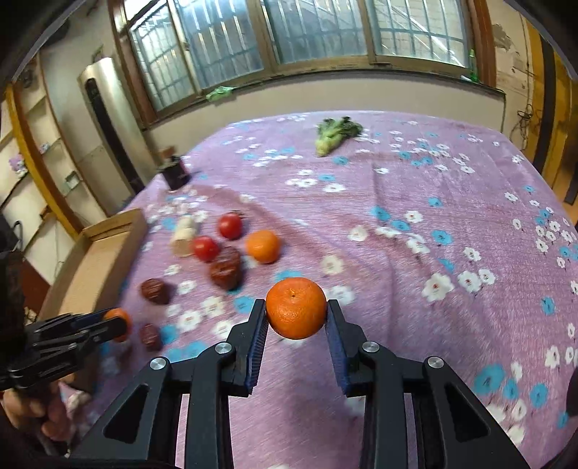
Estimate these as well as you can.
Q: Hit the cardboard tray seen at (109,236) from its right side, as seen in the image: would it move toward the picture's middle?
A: no
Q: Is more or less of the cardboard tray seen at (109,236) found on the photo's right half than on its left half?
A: less
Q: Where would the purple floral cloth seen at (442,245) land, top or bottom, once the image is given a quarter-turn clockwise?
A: bottom
